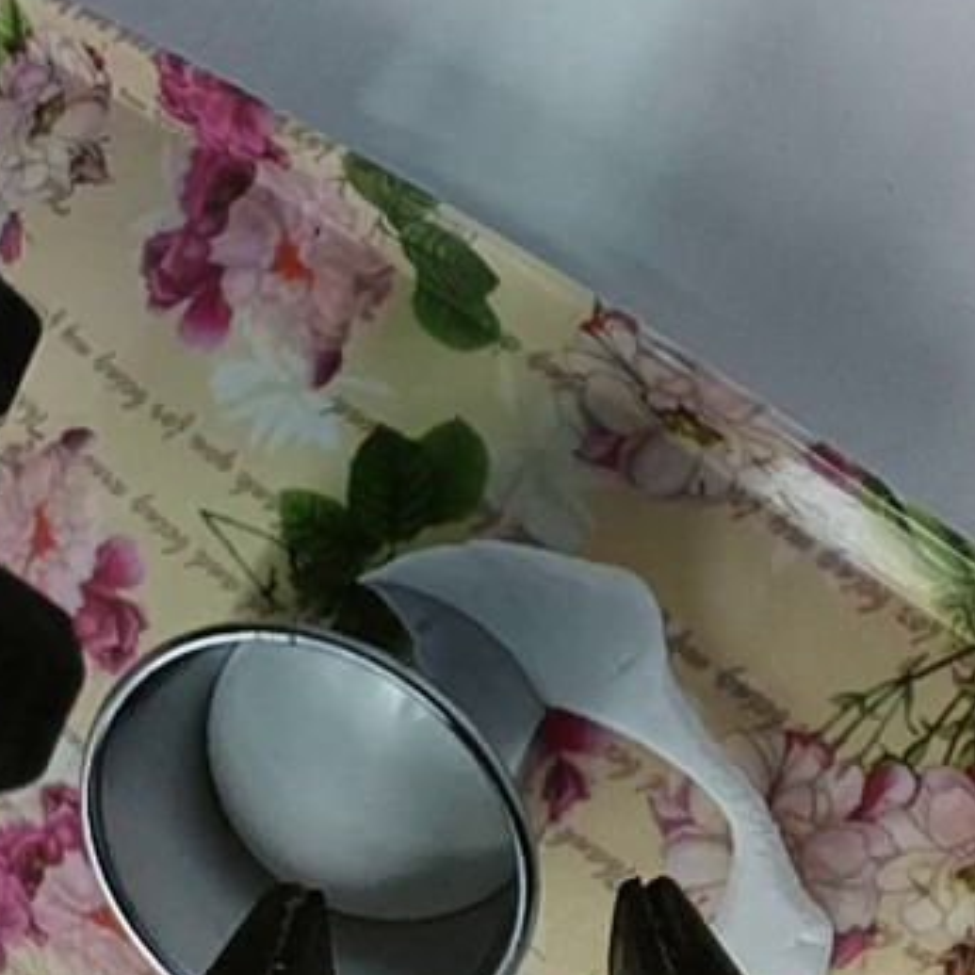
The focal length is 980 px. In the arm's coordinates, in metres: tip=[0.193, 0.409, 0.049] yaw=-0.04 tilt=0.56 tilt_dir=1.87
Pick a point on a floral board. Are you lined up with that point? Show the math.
Floral board: pixel (303, 377)
Where the gripper would land: (529, 857)
Offset right in the picture ≈ -0.041 m
Offset up in the picture ≈ 0.063 m
Picture right, in the arm's axes = (cos(yaw), sin(yaw)) = (cos(-0.04), sin(-0.04)) = (0.999, -0.040)
Picture up, in the arm's axes = (-sin(yaw), cos(yaw)) = (0.040, 0.999)
Move = offset right · picture right + offset up · picture up = -0.041 · (0.999, -0.040) + 0.063 · (0.040, 0.999) = (-0.038, 0.065) m
Goal = tip + move = (0.193, 0.409) + (-0.038, 0.065) = (0.155, 0.474) m
Length of the move = √((-0.038)² + 0.065²) = 0.075 m
Lined up (within 0.02 m)? 0.075 ≥ 0.02, so no
